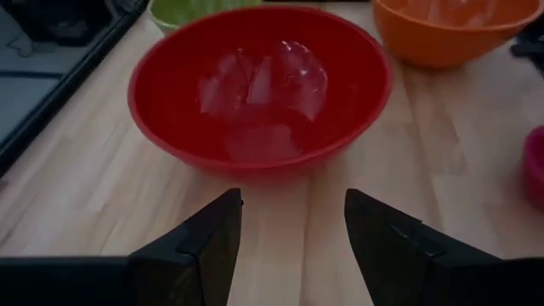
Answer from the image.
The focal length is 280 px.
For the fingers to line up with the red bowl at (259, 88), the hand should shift 31 millimeters left.
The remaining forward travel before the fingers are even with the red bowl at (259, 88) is 288 millimeters.
